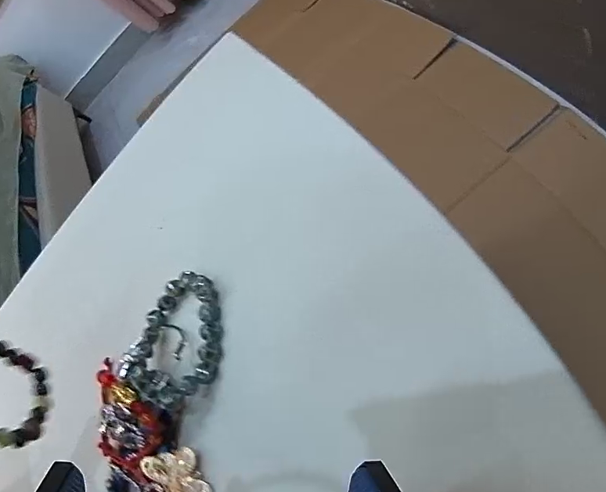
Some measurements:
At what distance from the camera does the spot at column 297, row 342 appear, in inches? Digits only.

7.4

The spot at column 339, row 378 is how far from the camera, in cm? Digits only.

17.0

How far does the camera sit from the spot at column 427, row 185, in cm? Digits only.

70.7

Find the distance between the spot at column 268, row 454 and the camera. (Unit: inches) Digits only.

6.7

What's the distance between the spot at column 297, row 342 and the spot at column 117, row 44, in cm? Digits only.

170.7

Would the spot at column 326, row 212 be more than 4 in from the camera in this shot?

Yes.

